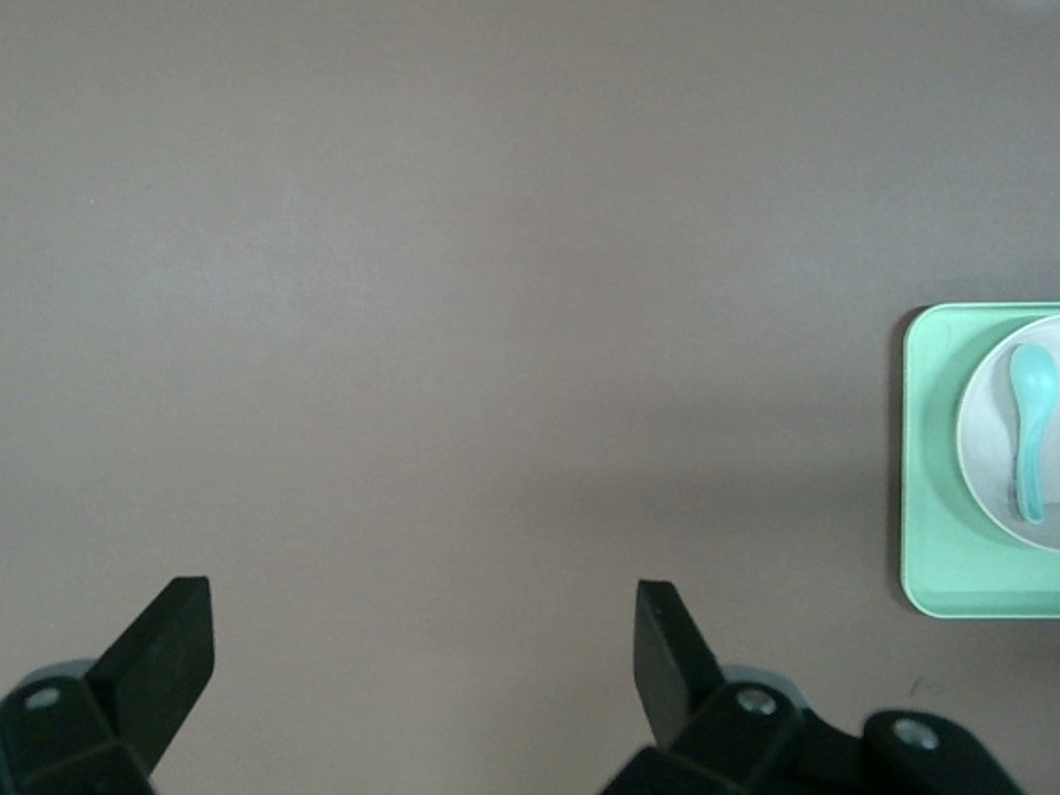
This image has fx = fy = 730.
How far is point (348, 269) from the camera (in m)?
0.623
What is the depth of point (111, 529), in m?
0.635
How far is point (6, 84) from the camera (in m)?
0.626
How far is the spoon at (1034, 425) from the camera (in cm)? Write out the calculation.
Real size ≈ 15.1 cm
Edge pixels: (1034, 342), (1034, 523)
Size in the image = 523 - 342 = 181 px
Depth = focal length × real size / size in the image = 730 × 15.1 / 181 = 60.9 cm
